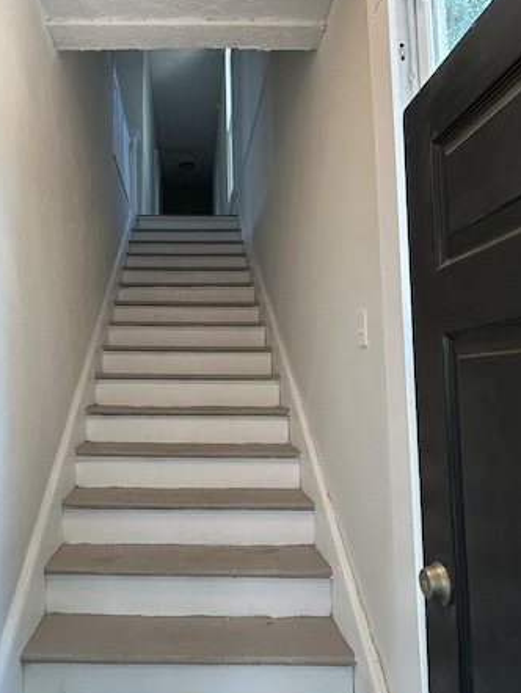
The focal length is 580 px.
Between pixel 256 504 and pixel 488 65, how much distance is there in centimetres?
162

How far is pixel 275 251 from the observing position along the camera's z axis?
3045 mm

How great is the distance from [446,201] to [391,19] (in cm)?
70

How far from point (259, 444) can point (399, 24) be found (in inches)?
63.8

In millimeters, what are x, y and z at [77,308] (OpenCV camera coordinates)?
(-806, -170, 2422)

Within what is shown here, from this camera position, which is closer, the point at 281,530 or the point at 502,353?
the point at 502,353

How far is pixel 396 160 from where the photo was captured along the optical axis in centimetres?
133

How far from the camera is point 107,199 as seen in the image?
333cm

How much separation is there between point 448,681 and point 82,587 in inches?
49.9

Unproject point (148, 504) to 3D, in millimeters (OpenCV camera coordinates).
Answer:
(-405, 551, 2003)

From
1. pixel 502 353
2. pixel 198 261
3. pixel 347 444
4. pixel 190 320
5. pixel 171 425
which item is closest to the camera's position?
pixel 502 353

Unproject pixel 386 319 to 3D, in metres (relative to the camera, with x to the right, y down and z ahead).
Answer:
(0.28, -0.07, 1.37)

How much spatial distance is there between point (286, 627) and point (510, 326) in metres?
1.39

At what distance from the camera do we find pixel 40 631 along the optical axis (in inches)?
64.3

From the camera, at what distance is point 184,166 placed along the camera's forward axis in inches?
343

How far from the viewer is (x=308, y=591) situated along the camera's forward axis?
186cm

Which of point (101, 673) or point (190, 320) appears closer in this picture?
point (101, 673)

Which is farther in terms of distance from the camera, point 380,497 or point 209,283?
point 209,283

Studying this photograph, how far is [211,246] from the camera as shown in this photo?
13.8 feet

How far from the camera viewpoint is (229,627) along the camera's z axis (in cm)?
174

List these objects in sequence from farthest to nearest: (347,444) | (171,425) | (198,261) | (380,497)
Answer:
1. (198,261)
2. (171,425)
3. (347,444)
4. (380,497)

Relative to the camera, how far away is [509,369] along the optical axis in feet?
2.29

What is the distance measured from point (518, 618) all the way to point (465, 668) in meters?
0.17
